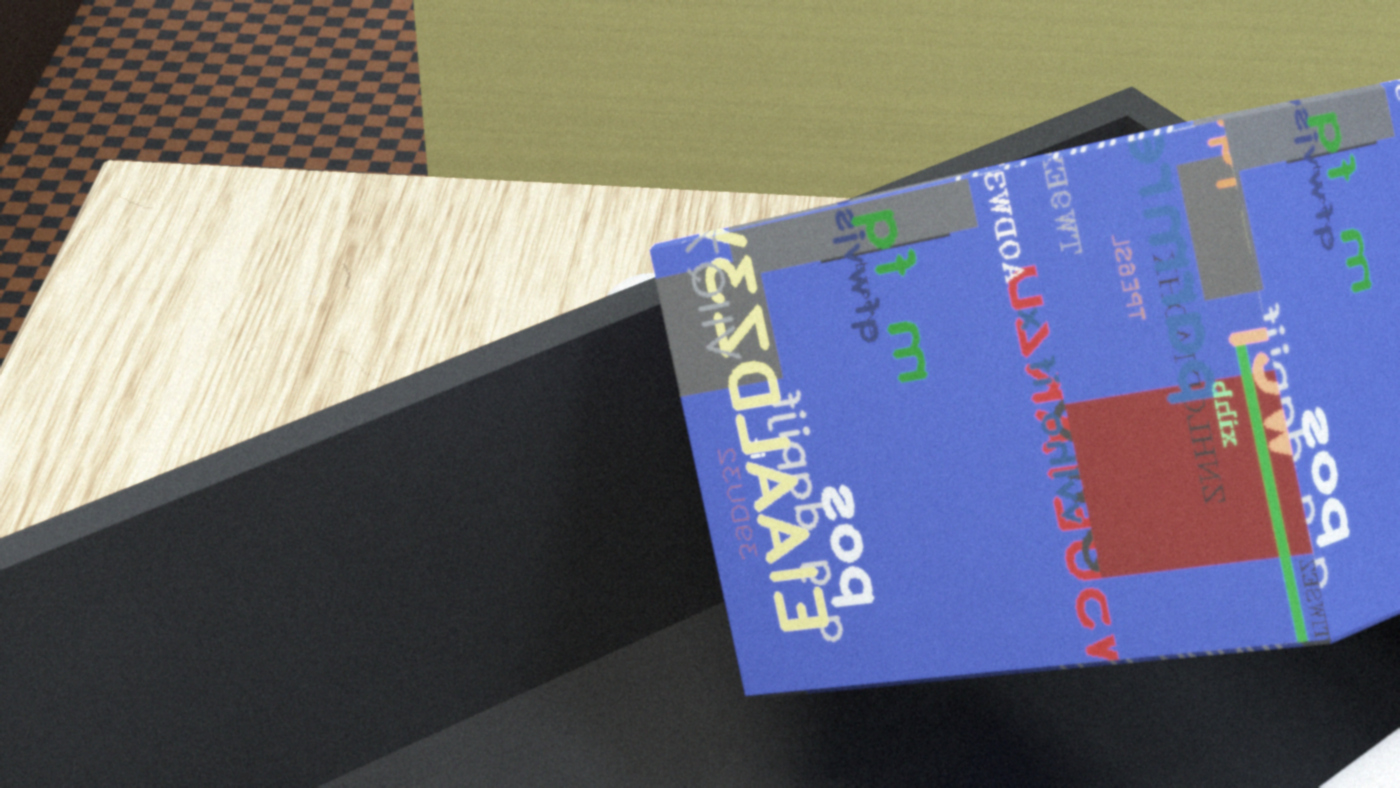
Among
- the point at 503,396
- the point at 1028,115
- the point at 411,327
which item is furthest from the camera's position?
the point at 1028,115

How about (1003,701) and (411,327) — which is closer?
(1003,701)

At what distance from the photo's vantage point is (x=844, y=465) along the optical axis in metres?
0.52

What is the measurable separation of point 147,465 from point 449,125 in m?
0.51

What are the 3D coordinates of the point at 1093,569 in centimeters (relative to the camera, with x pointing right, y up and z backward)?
(5.8, -2.6, -48.8)

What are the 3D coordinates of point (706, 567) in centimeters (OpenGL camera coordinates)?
(0.1, -3.2, -60.3)

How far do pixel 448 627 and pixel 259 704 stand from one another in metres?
0.04

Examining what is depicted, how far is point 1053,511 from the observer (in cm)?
49.1

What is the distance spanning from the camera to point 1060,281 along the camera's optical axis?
1.586 ft

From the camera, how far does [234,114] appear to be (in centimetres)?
249.9

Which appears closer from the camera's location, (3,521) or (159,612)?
(159,612)

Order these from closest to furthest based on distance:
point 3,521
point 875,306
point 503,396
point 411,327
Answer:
point 875,306
point 503,396
point 3,521
point 411,327

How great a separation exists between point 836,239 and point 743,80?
2.024 feet

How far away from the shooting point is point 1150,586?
1.582 ft

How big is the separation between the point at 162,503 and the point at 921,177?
154 mm

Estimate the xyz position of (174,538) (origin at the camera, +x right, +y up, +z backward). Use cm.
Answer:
(-8.4, -2.3, -52.6)

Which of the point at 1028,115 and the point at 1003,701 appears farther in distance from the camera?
the point at 1028,115

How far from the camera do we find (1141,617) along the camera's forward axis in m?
0.48

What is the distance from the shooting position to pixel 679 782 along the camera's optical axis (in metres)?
0.57

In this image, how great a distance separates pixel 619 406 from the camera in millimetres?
569

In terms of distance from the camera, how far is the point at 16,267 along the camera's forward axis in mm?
2339

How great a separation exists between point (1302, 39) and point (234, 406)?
0.52 m
